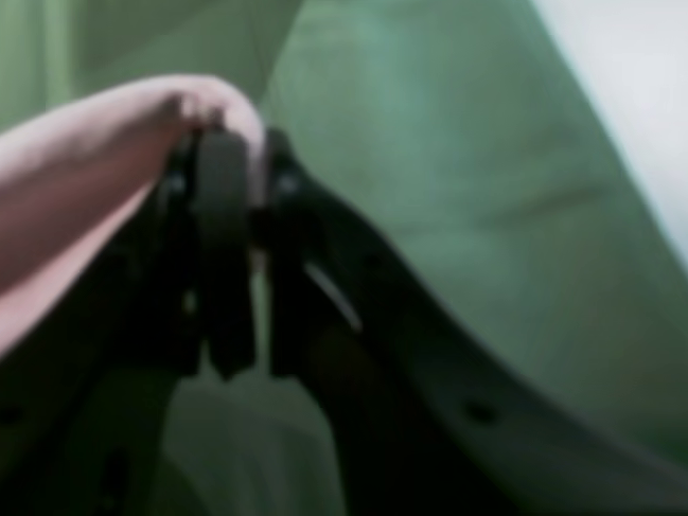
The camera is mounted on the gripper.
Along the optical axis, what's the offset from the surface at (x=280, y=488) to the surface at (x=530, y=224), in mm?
The depth offset of the surface at (x=530, y=224) relative to the surface at (x=280, y=488) is 40 mm.
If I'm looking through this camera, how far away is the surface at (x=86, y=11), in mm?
From the viewpoint of this photo, the surface at (x=86, y=11) is 343 mm away.
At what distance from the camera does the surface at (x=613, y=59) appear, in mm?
The surface at (x=613, y=59) sits 327 mm from the camera.
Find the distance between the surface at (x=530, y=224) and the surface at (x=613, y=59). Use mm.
The surface at (x=530, y=224) and the surface at (x=613, y=59) sit about 111 mm from each other.
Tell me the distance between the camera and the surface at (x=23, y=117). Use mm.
The range from the camera to the surface at (x=23, y=117) is 315 mm.
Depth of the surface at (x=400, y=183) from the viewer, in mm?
Along the camera's viewing axis, the surface at (x=400, y=183) is 302 mm out.
